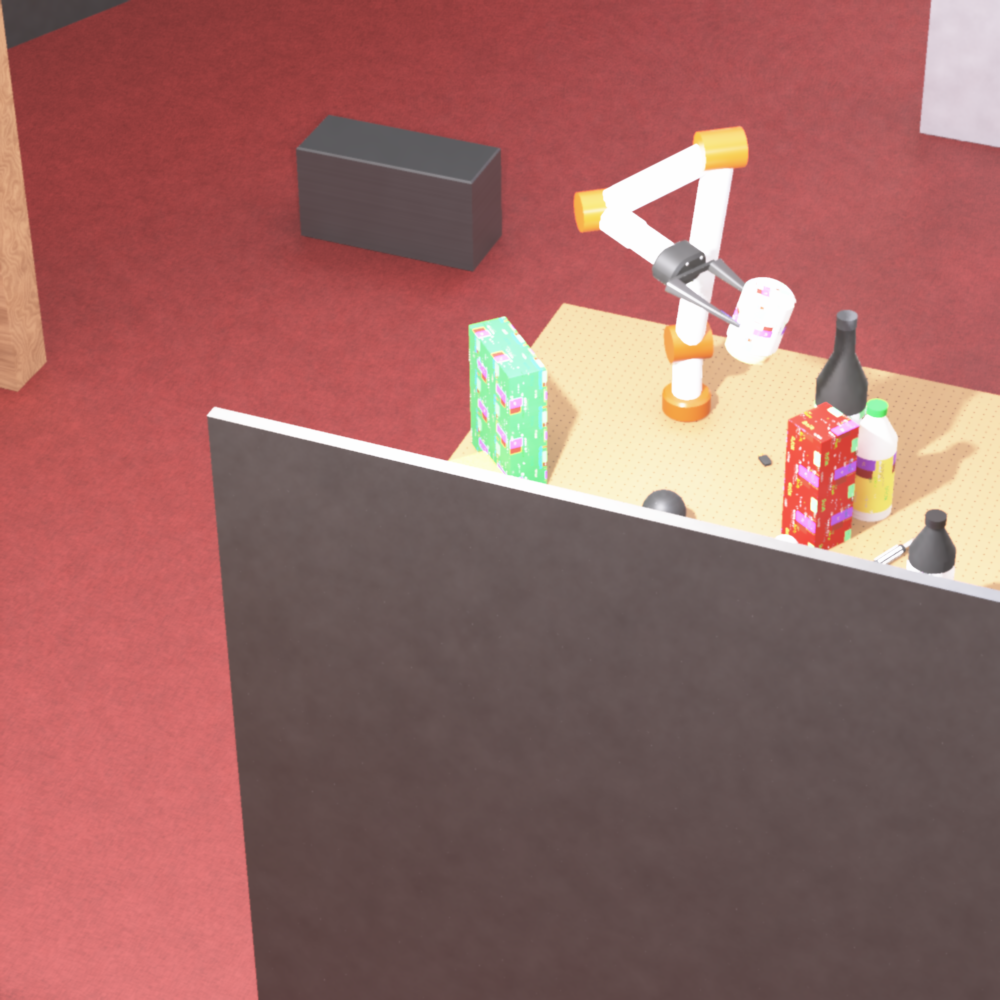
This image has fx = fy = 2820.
Euclidean the surface at (468, 458)–the jar at (760, 320) (m) = 0.6
the surface at (768, 746) depth estimate (m) = 3.4
true distance the screwdriver at (892, 553) to the box at (507, 400) (m) = 0.6
3D dist the bottle at (874, 464) to the surface at (768, 746) (m) = 0.8
the screwdriver at (892, 553) z-depth (m) = 4.1
d(the surface at (677, 233), the surface at (664, 409)) (m) = 2.1
range to the box at (507, 400) (m) = 4.1
depth at the jar at (760, 320) (m) = 3.9
